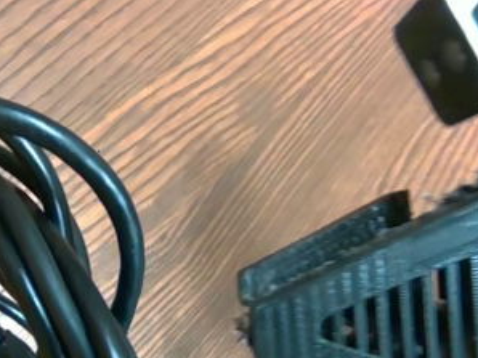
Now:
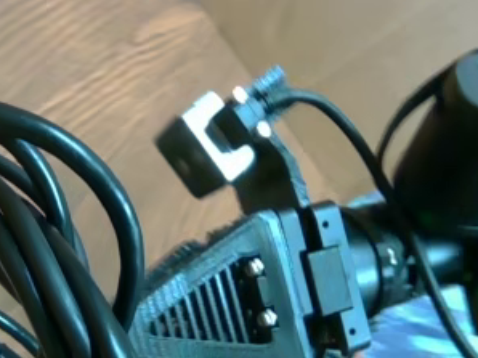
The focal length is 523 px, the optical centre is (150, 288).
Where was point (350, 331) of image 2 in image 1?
out of view
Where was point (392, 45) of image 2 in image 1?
out of view
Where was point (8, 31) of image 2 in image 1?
out of view
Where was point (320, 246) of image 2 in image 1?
out of view
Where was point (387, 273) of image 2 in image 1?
out of view
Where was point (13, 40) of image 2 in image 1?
out of view
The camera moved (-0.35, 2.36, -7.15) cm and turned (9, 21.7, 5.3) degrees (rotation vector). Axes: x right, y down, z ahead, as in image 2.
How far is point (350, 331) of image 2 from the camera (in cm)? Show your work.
Match in image 1: out of view, so can't triangulate
Depth by eye: about 21.4 cm
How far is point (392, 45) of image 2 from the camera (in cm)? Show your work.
Match in image 1: out of view, so can't triangulate
Depth by eye: about 76.6 cm
